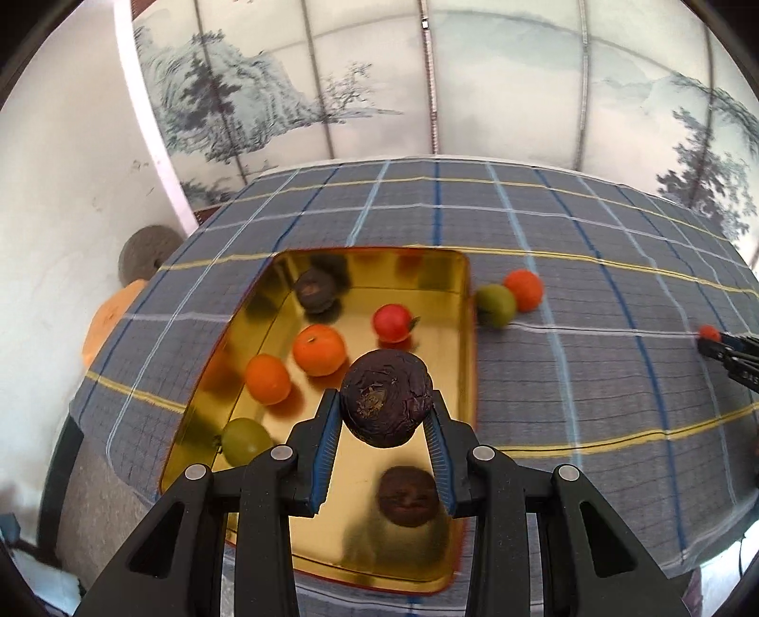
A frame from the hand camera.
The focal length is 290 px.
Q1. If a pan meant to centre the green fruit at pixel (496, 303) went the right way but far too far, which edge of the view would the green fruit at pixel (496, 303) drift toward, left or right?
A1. Left.

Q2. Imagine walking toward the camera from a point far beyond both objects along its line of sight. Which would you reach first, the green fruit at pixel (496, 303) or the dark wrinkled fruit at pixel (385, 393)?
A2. The green fruit.

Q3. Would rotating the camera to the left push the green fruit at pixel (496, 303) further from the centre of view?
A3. Yes.

